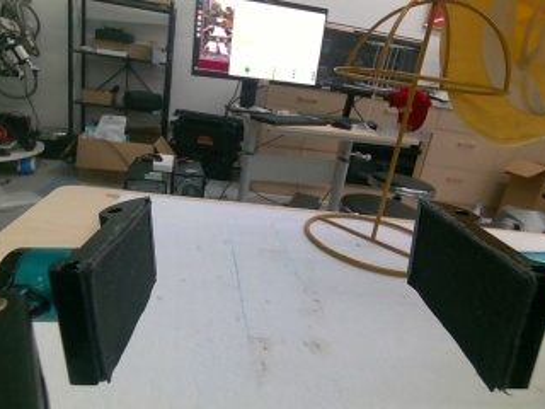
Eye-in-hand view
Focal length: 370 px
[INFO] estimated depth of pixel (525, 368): 7 cm.
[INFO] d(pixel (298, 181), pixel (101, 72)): 206 cm.
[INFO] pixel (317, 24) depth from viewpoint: 178 cm.
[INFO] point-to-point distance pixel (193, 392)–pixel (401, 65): 210 cm.
